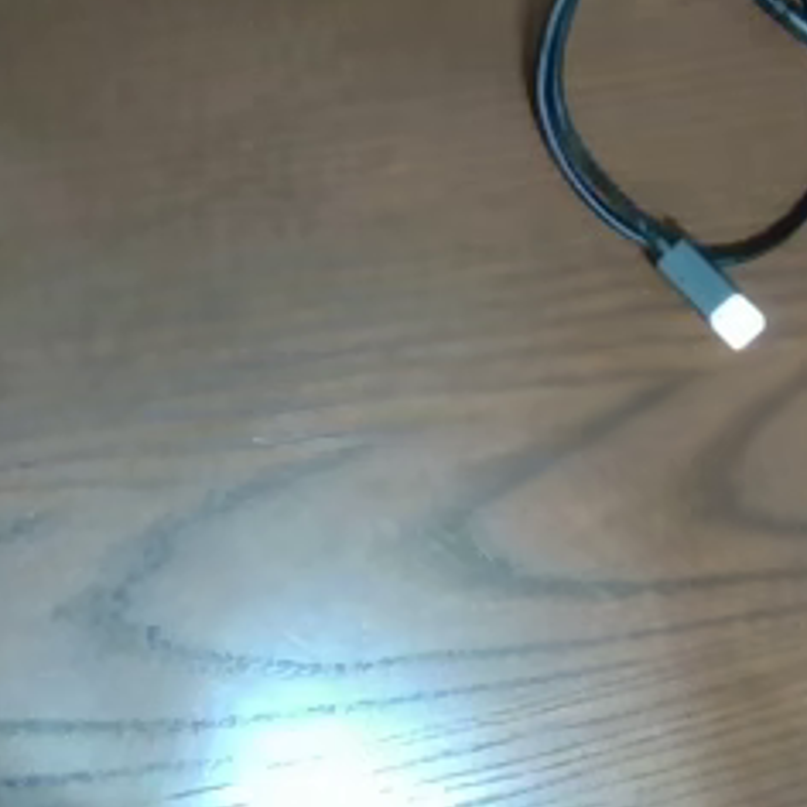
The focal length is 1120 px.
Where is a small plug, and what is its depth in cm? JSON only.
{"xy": [692, 275], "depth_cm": 37.3}
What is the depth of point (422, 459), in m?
0.36
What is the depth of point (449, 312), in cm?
36.1
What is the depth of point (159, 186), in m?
0.34
